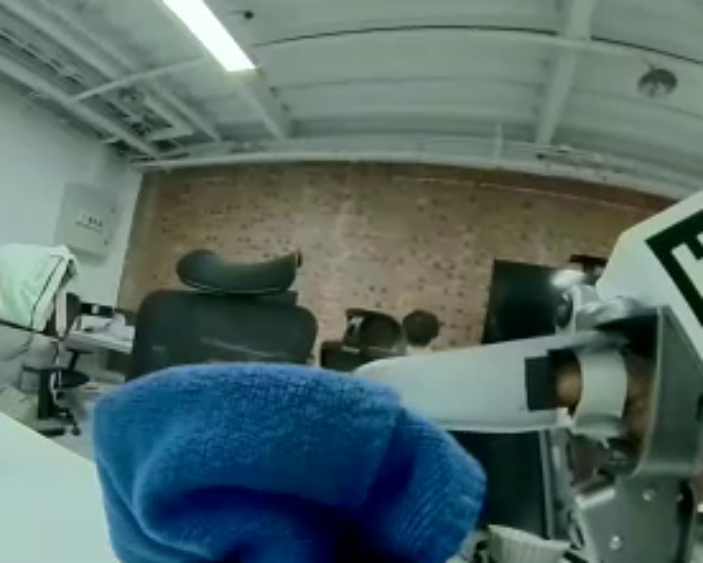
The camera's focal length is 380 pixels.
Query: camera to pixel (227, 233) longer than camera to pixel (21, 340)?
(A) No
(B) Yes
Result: B
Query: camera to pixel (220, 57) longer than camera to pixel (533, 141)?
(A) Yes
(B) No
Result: B
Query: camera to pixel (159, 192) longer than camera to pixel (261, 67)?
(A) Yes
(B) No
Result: A
